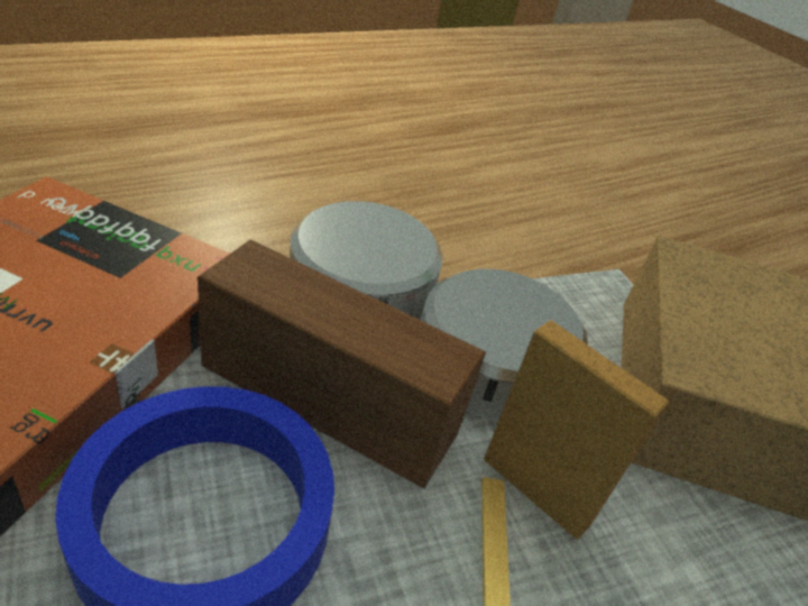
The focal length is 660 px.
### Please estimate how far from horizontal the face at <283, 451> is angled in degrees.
90

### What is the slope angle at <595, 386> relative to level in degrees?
90

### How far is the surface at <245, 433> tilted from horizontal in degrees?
90

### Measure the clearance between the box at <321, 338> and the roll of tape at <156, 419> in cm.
1.3

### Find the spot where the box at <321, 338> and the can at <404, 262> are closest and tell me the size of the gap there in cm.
2.3

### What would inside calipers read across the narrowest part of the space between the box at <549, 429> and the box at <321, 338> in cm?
1.6

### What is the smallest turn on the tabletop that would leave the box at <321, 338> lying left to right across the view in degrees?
28

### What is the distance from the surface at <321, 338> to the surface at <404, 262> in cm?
9.9

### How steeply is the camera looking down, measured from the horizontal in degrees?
40

